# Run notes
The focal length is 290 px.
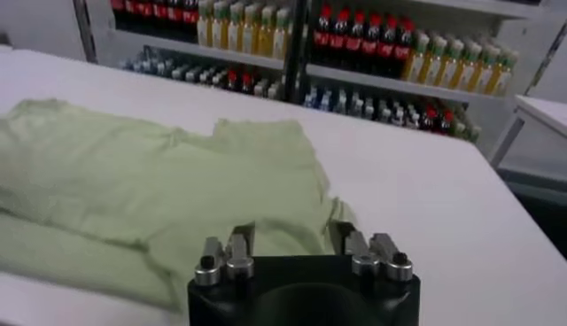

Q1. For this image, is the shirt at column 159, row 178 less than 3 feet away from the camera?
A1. yep

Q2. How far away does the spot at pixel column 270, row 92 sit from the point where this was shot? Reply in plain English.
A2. The spot at pixel column 270, row 92 sits about 4.8 feet away.

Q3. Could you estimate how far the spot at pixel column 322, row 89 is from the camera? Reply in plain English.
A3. Somewhere near 5.3 feet.

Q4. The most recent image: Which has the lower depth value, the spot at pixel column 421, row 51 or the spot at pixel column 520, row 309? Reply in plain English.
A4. The spot at pixel column 520, row 309 is nearer.

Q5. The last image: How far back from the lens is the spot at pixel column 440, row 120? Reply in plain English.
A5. The depth is 4.6 feet.

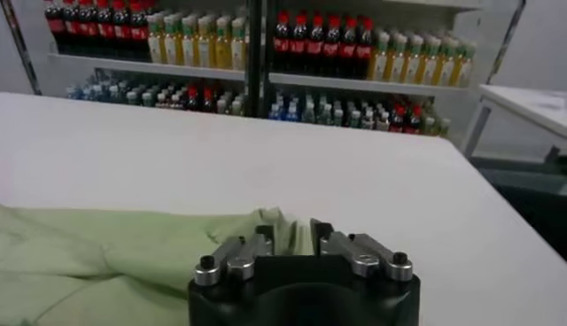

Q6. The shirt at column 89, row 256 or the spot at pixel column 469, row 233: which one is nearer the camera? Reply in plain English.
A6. The nearer one is the shirt at column 89, row 256.

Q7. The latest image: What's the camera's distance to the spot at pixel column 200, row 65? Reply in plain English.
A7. Looks like 4.4 feet.

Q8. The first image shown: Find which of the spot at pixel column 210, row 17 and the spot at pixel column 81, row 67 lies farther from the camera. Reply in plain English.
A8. The spot at pixel column 210, row 17.

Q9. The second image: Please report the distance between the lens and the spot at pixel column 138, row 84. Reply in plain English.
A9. Roughly 5.1 feet from the viewpoint.

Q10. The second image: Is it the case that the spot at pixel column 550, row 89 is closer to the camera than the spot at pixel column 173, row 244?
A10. nope

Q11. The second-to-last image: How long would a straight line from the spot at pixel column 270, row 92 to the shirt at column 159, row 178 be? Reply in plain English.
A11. About 3.7 feet.

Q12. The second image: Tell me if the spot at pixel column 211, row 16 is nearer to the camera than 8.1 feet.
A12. yep

